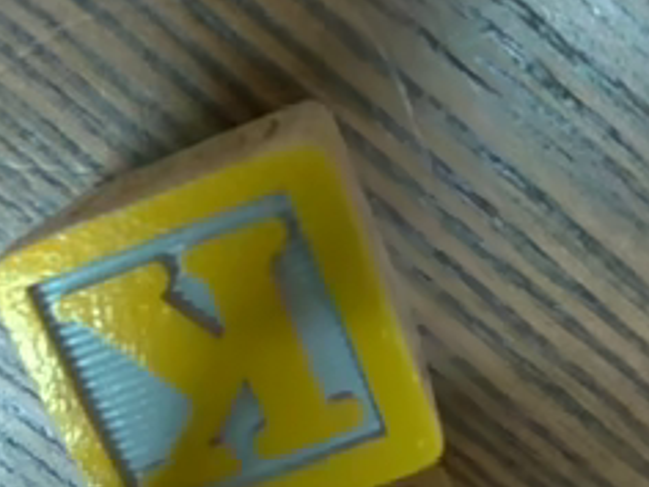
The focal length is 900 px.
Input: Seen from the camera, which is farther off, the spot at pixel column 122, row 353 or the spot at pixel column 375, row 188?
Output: The spot at pixel column 375, row 188.
